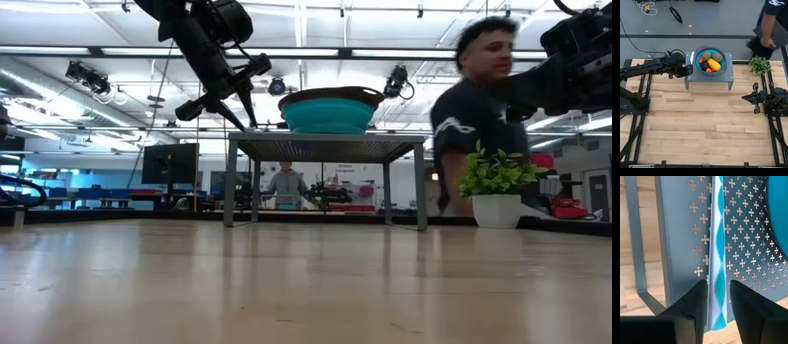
[request] Looking at this photo, would you say the spot at pixel 622,206 is nearer to the camera than the knife-like stick @ 717,264?
[reply] no
[request] State how much farther from the camera the spot at pixel 655,227 is than the spot at pixel 727,192. (Unit: m)
[reply] 0.116 m
[request] How much is the distance from the knife-like stick @ 717,264 to the spot at pixel 692,330? (Unit: m)
[reply] 0.066 m
[request] what is distance between the spot at pixel 655,227 and the spot at pixel 622,206
(Unit: m)
[reply] 0.053 m
[request] Need depth of the spot at pixel 647,247 from the camera. (Unit: m)
[reply] 0.239 m
[request] 0.02 m: is the spot at pixel 692,330 farther than that from the camera?
[reply] yes
[request] I need the actual distance from the spot at pixel 718,314 to the spot at pixel 738,313, not the on-screen one. (Unit: m)
[reply] 0.027 m
